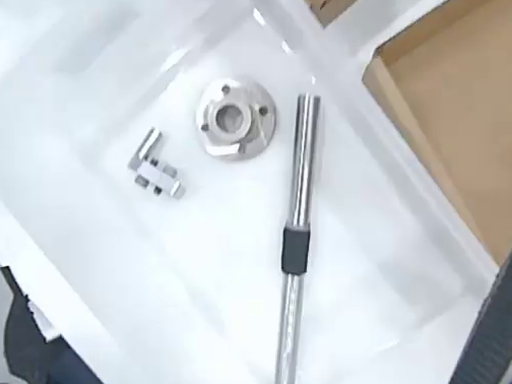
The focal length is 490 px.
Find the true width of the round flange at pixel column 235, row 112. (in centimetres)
5.5 centimetres
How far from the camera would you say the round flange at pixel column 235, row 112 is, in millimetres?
342 millimetres
